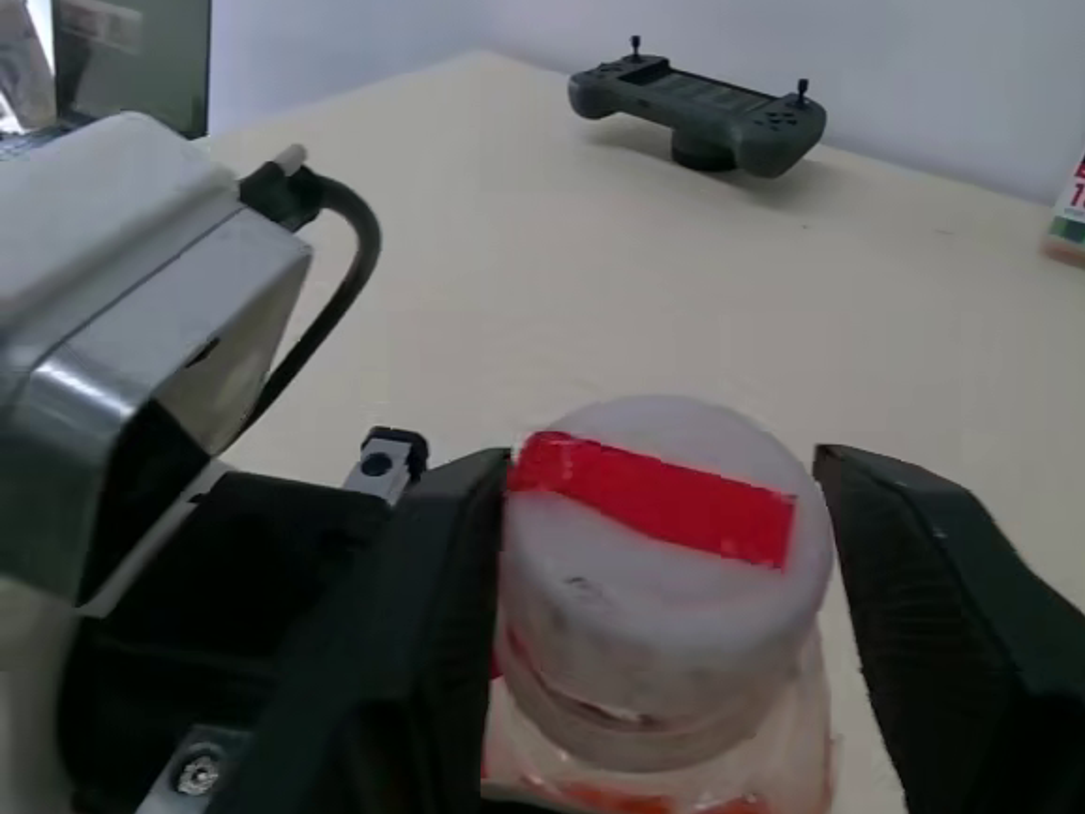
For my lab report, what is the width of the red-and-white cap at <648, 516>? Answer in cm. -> 3.7
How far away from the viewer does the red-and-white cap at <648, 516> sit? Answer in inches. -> 3.4
